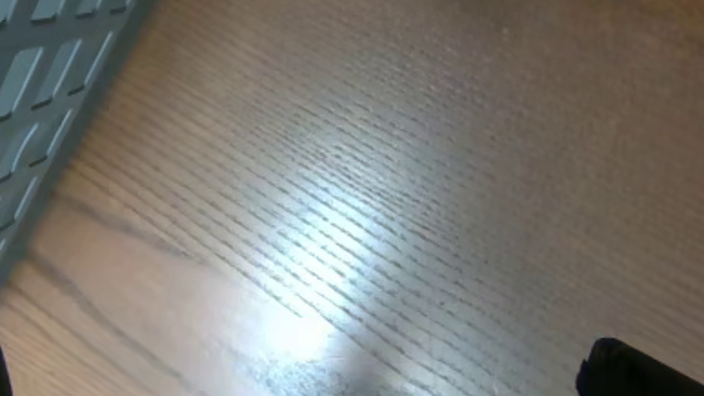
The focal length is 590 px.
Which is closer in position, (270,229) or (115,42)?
(115,42)

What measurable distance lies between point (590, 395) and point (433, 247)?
16.1 cm

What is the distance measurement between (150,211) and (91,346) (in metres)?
0.090

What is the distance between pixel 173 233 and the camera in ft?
0.917

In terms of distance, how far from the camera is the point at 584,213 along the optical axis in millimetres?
240

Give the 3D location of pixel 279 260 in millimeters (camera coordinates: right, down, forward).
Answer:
(-34, 29, 272)

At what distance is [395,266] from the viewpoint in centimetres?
26.2

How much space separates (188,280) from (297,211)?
0.226 ft

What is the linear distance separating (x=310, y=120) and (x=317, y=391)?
0.131 metres

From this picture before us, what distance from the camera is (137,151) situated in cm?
27.1

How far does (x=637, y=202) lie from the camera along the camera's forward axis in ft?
0.772

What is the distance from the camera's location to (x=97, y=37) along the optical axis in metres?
0.213

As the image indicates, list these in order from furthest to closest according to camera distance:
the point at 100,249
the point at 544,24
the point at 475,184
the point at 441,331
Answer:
the point at 100,249 > the point at 441,331 > the point at 475,184 > the point at 544,24

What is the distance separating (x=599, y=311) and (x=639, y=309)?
1.4 cm

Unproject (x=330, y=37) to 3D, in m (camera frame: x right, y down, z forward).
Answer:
(-0.009, -0.066, 0.239)

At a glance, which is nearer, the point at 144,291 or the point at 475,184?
the point at 475,184

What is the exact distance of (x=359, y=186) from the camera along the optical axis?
25.5 centimetres

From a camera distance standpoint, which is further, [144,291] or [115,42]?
[144,291]

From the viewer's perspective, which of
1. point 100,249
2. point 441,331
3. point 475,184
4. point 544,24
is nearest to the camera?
point 544,24

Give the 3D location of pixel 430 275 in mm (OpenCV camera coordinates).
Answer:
(32, 33, 260)

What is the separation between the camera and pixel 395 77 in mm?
239

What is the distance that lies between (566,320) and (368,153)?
0.106 m

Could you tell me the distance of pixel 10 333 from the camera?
1.046 ft
